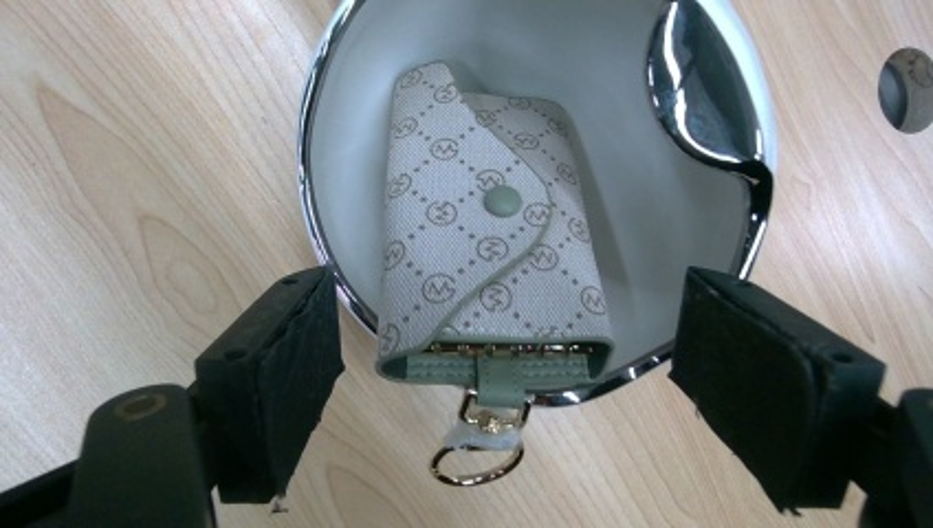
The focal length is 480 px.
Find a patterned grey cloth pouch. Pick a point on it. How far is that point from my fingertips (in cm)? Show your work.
Where the fingertips would meet: at (503, 291), depth ≈ 11.2 cm
Patterned grey cloth pouch: at (494, 320), depth ≈ 12.2 cm
Ahead = object depth − fingertip depth = 12.2 − 11.2 = 1.0 cm
Right of the fingertips ≈ -0.2 cm
Down from the fingertips ≈ 0.8 cm
Distance = √(ahead² + right² + down²) = √(1.0² + (-0.2)² + 0.8²) = 1.3 cm
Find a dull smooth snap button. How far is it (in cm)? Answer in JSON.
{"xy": [502, 199], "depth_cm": 13.5}
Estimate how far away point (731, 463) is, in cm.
25.4
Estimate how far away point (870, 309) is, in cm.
27.5
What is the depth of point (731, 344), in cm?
8.1
